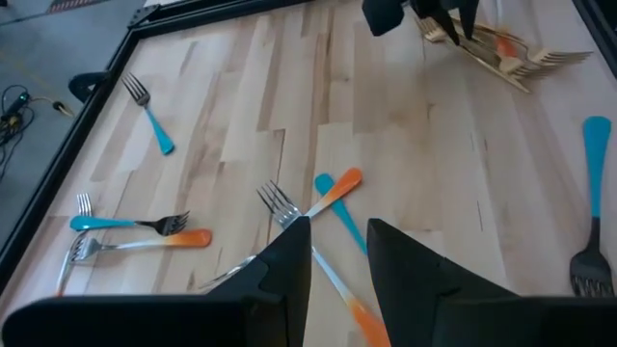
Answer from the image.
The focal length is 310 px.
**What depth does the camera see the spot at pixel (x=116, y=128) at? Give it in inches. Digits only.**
20.0

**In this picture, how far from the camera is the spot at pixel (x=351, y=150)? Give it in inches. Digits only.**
14.4

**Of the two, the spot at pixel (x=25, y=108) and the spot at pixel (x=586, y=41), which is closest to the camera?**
spot at pixel (x=586, y=41)

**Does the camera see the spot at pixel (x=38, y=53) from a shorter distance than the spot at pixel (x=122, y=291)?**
nope

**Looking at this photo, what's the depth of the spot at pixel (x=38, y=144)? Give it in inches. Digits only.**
81.5

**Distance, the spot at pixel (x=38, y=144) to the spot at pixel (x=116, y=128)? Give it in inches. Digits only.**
85.7

